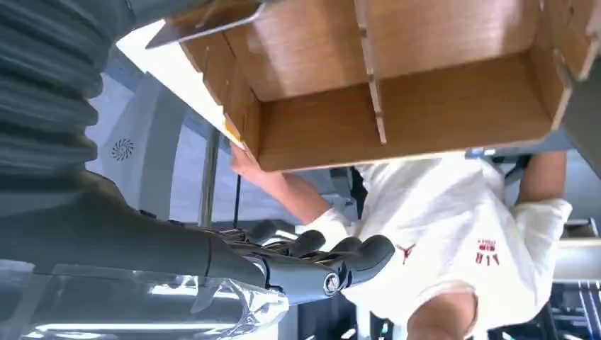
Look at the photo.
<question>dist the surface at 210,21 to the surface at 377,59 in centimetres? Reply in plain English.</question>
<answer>Straight-line distance, the surface at 210,21 to the surface at 377,59: 11.0 centimeters.</answer>
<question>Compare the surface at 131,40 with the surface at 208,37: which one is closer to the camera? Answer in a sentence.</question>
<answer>Between the surface at 131,40 and the surface at 208,37, the one more in the foreground is the surface at 208,37.</answer>
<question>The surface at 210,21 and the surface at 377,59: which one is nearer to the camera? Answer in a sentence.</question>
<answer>Of the two, the surface at 210,21 and the surface at 377,59, the one nearest the camera is the surface at 210,21.</answer>
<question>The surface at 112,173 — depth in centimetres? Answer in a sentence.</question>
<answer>The distance from the camera to the surface at 112,173 is 114.3 centimeters.</answer>
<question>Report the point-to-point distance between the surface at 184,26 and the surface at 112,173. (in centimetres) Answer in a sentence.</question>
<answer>The 3D distance between the surface at 184,26 and the surface at 112,173 comes to 117.0 centimeters.</answer>
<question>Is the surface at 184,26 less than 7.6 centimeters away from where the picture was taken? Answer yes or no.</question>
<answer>No.</answer>
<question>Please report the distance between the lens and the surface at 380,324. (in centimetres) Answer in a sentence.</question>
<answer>Measured from the camera, the surface at 380,324 is 173.5 centimeters away.</answer>
